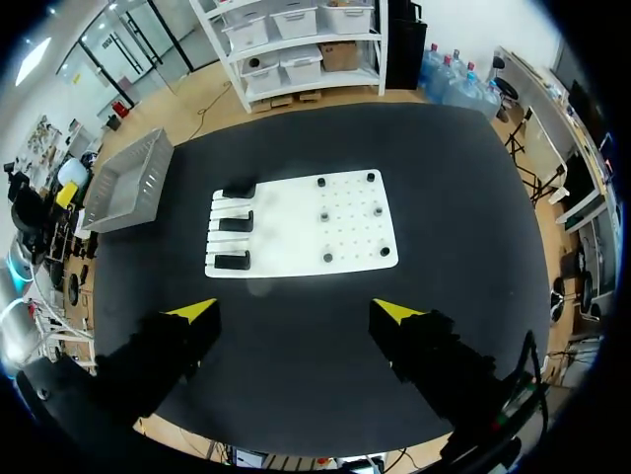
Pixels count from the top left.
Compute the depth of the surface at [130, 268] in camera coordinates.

349 mm

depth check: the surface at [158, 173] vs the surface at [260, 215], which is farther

The surface at [158, 173]

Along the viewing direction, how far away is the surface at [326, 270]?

281 mm

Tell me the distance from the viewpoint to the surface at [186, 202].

374 mm

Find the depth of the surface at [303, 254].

295 mm

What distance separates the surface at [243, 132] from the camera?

412 mm

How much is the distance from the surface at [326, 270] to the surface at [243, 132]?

343 mm

